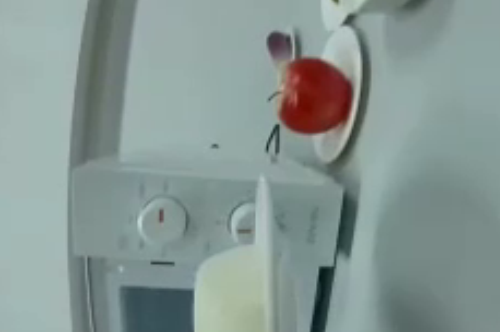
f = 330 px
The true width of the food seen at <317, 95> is 2.9 inches.
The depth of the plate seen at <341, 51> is 13.8 inches.
